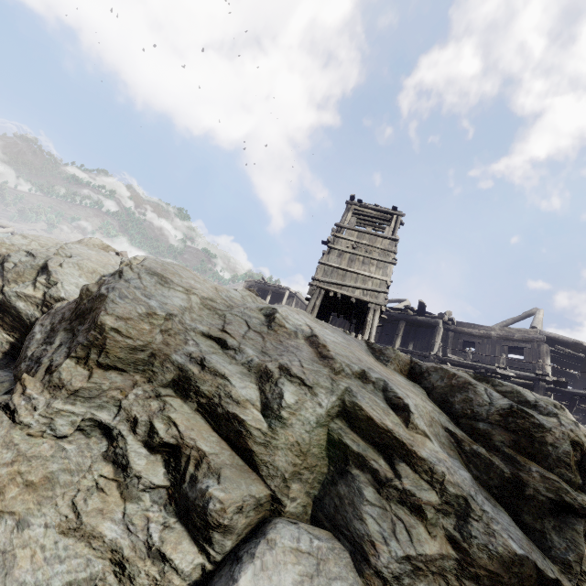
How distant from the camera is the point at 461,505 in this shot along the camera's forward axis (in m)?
4.68

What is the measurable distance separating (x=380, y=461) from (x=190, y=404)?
10.7ft

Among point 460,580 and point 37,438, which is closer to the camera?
point 37,438

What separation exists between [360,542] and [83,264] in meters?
9.49

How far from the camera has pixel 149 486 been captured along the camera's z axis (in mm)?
4008

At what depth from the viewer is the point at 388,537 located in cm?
408

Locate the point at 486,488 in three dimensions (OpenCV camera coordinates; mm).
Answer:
(3759, 3795, 5688)

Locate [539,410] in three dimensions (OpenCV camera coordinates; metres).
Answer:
(5.24, 2.50, 6.22)

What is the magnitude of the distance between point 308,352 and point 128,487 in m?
3.53

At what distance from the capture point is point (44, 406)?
398 cm

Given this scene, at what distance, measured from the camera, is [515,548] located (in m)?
4.54

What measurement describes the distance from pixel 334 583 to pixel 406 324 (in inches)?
764

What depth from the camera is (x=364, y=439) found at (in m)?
5.10

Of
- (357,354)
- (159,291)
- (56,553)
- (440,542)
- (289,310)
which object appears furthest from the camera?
(289,310)

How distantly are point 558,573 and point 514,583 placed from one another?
0.93 m

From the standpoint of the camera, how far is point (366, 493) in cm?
447

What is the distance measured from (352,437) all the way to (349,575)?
1.77m

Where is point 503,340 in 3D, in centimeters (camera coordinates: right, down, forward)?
(1256, 282, 1752)

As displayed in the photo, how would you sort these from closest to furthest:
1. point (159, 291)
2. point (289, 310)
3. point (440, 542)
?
point (440, 542) < point (159, 291) < point (289, 310)

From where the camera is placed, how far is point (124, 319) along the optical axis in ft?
15.2

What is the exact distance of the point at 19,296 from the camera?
7562 millimetres

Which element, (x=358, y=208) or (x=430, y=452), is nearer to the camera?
(x=430, y=452)

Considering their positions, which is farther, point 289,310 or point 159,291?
point 289,310
